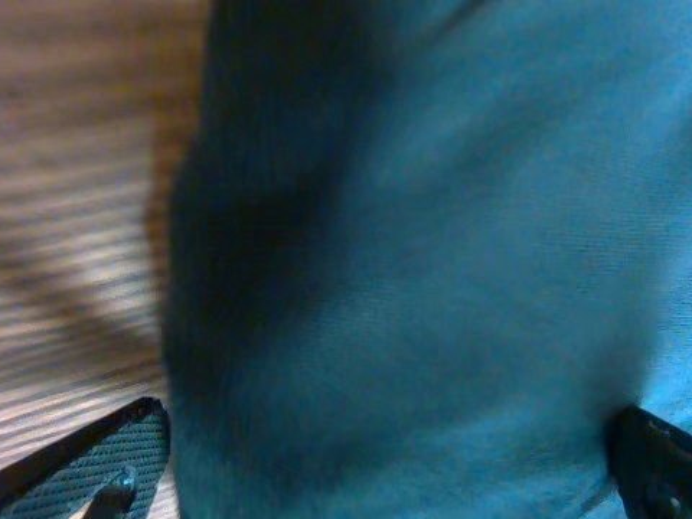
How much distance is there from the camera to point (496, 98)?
0.272ft

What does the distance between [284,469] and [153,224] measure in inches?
2.37

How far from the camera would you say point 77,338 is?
3.77 inches

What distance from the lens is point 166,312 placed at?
96mm

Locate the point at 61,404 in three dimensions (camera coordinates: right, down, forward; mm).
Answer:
(-58, 30, 102)

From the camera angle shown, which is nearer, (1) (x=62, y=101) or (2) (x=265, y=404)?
(1) (x=62, y=101)

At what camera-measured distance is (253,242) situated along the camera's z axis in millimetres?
89

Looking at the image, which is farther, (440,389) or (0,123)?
(440,389)

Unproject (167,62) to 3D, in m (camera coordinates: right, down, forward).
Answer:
(-0.027, -0.030, 0.075)

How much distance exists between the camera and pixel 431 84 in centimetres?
8.0

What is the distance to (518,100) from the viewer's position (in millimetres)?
83

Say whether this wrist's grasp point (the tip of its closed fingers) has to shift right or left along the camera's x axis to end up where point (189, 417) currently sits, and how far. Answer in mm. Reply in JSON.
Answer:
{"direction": "left", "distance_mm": 42}

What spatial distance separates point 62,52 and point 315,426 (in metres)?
0.081

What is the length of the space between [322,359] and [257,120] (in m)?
0.048

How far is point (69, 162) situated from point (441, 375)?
8.1 centimetres

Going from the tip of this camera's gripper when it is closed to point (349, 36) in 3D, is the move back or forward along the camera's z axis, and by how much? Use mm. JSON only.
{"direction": "back", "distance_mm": 19}

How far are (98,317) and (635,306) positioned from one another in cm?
11.6

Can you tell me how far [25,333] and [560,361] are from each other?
0.112m

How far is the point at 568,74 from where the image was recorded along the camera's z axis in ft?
0.272

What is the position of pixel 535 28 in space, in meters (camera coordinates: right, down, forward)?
(0.033, -0.041, 0.079)

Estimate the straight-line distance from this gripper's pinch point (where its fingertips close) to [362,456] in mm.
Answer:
17

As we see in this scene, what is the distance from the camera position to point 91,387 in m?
0.102

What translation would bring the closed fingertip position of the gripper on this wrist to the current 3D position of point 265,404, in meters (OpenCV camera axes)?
(-0.025, -0.003, 0.006)

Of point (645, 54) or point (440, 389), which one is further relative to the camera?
point (440, 389)

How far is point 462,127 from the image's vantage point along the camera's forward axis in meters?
0.084
